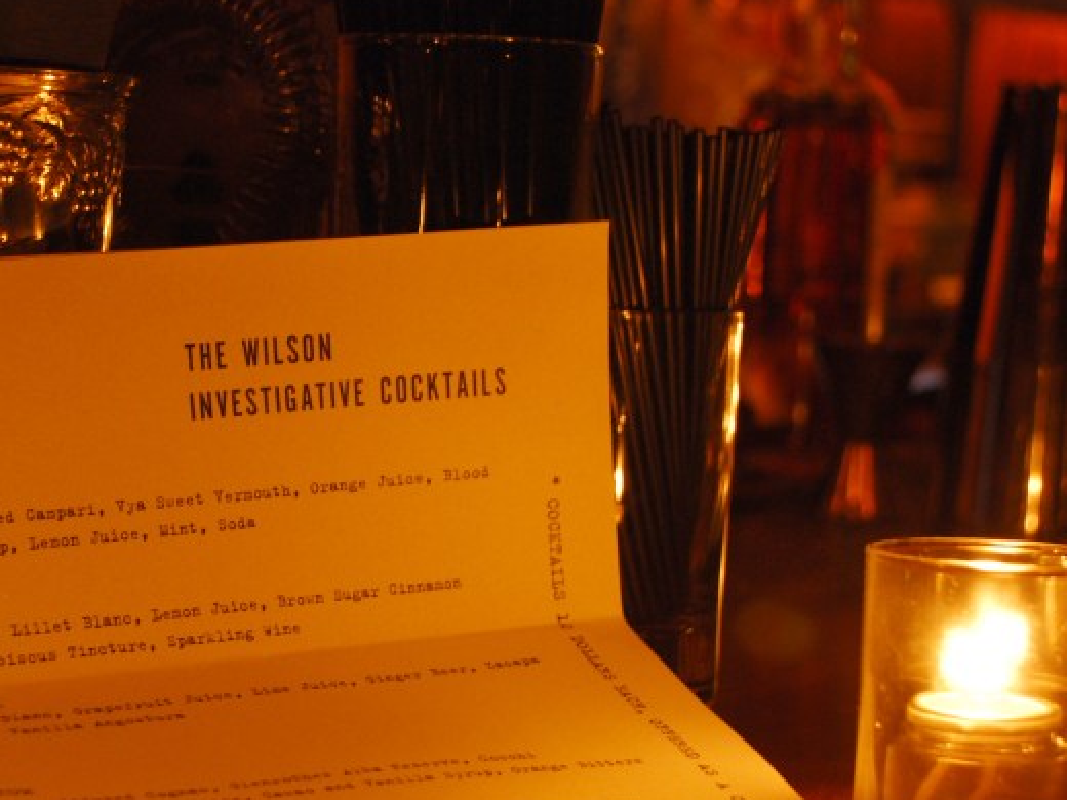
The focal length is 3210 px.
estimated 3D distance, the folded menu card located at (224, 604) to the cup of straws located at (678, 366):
14.6 cm.
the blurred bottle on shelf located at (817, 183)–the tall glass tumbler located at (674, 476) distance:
69.9 cm.
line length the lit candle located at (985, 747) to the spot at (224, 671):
17.0 cm.
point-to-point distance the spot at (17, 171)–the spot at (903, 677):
24.1 cm.
